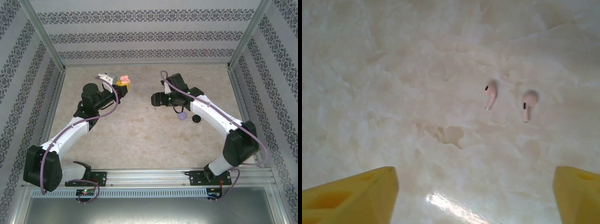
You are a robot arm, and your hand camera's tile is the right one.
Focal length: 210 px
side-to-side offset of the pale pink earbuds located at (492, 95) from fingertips 2 cm to the right
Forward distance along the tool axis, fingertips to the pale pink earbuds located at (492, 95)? 17 cm
